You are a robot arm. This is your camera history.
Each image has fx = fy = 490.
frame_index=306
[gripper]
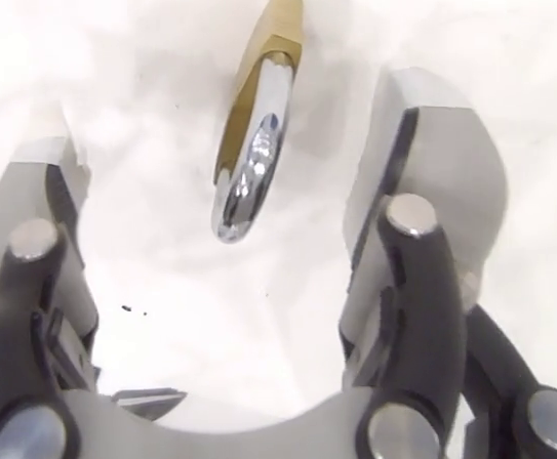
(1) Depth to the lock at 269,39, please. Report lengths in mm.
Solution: about 103 mm
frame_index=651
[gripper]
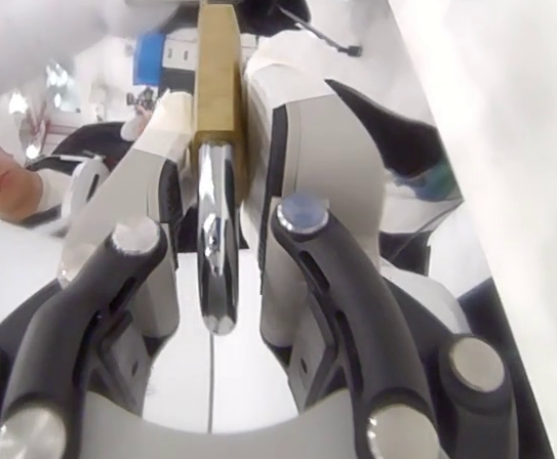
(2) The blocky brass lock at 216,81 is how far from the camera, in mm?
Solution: about 100 mm
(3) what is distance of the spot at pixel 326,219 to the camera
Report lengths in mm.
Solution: about 85 mm
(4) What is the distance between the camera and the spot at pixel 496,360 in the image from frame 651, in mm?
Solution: about 82 mm
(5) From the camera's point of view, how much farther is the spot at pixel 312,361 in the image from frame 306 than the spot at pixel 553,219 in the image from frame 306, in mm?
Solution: about 64 mm
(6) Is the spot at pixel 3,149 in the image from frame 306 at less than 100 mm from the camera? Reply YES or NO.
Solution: NO
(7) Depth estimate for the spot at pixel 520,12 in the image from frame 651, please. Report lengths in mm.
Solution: about 252 mm
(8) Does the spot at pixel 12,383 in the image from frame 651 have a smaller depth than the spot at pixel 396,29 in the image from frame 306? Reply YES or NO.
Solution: YES
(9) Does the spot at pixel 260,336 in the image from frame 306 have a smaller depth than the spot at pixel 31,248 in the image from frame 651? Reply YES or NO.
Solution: YES
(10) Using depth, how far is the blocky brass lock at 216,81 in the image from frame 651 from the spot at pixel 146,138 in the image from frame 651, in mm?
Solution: about 19 mm
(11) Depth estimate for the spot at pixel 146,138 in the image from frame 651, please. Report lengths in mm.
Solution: about 101 mm
